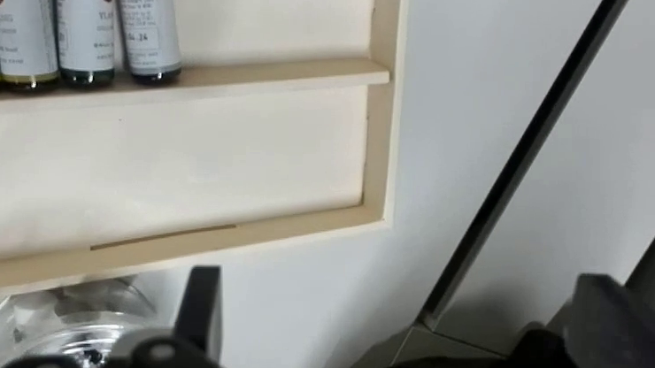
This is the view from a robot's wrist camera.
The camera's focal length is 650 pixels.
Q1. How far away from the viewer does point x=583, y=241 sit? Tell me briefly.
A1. Roughly 488 millimetres from the viewpoint.

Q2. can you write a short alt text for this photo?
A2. a pale wooden shelf holding a few labelled bottles against a white surface, with dark gripper fingers at the bottom edge.

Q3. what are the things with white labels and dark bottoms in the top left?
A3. they look like small glass bottles standing on a shelf.

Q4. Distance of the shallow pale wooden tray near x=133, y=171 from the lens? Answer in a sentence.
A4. It's roughly 323 millimetres from the lens.

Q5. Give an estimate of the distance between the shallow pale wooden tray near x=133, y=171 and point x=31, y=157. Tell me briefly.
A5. roughly 49 millimetres

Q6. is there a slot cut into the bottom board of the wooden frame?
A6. yes, there's a long thin slot in the bottom board.

